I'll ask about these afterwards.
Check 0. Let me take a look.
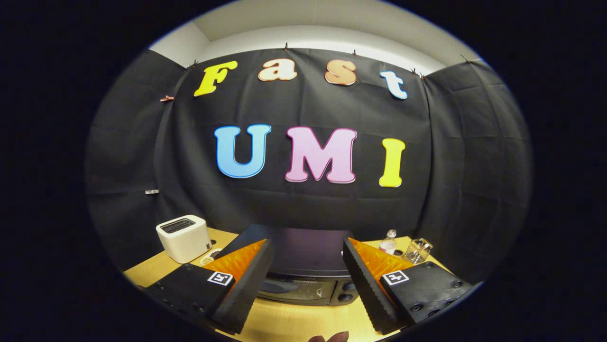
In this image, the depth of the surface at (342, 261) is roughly two hundred eighty-five millimetres.
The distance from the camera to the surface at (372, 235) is eight hundred sixteen millimetres.
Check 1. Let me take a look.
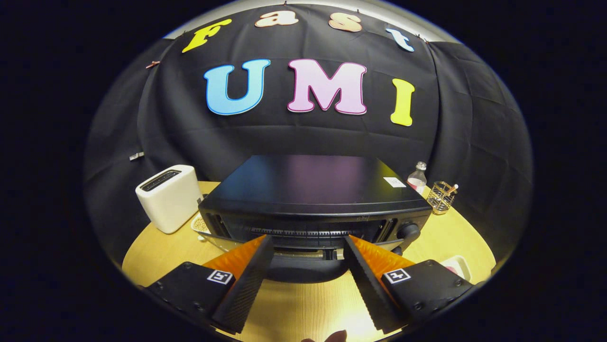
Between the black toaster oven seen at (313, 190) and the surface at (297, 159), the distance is one hundred forty-four millimetres.
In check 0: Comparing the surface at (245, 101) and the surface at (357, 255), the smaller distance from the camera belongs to the surface at (357, 255).
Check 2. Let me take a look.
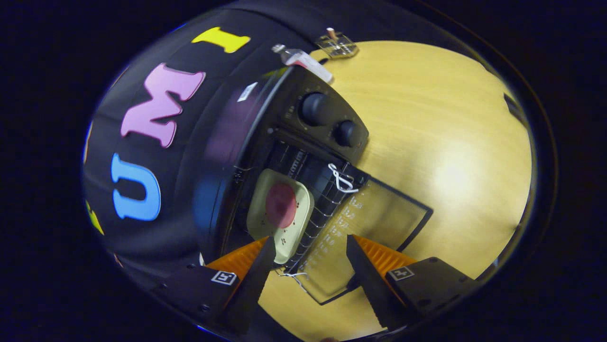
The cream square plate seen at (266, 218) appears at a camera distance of two hundred sixty-two millimetres.
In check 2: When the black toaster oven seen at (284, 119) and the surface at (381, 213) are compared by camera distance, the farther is the surface at (381, 213).
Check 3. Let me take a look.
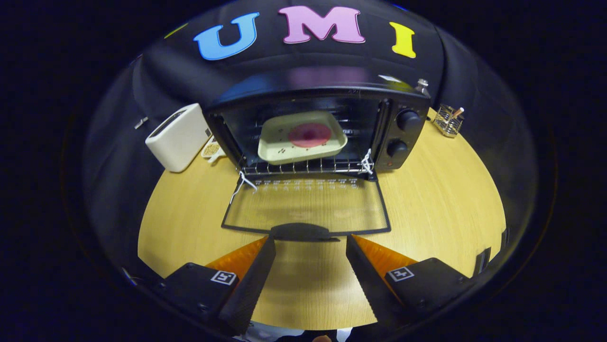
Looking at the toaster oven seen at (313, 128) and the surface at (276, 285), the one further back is the toaster oven seen at (313, 128).
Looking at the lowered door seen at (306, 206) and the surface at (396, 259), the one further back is the lowered door seen at (306, 206).
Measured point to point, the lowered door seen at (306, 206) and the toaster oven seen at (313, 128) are one hundred seventy-one millimetres apart.
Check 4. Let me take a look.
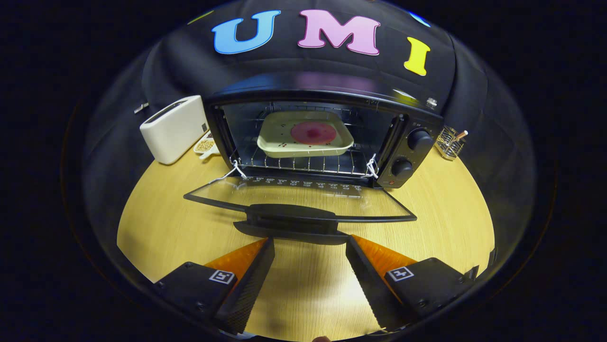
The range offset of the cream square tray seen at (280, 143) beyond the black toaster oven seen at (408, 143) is sixty-three millimetres.
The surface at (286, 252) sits two hundred four millimetres from the camera.
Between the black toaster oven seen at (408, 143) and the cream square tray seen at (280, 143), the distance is two hundred three millimetres.
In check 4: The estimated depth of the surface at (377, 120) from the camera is two hundred thirty-six millimetres.
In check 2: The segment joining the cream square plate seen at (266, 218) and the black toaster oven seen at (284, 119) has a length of two hundred five millimetres.
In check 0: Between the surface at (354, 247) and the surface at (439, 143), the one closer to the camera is the surface at (354, 247).
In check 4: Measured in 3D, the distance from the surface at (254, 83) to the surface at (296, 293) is three hundred forty-nine millimetres.
